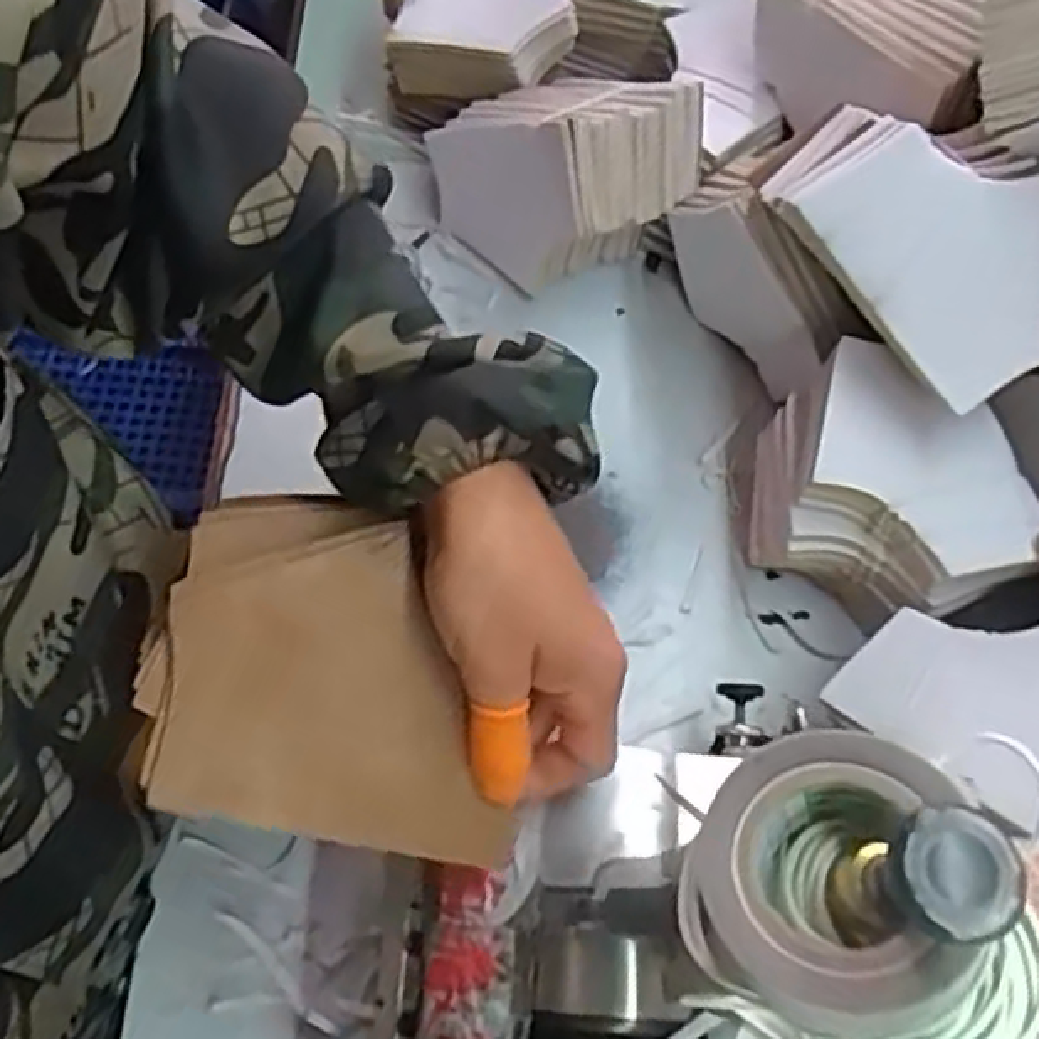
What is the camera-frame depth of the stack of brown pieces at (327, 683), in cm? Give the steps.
Opposite edges: (132, 702), (464, 702)
Physical span across the view: about 11.8 cm
Apparent span = 464 - 132 = 332 px
Focal length: about 1040 px
Distance from the camera = focal length * physical span / apparent span = 1040 * 11.8 / 332 = 37.0 cm
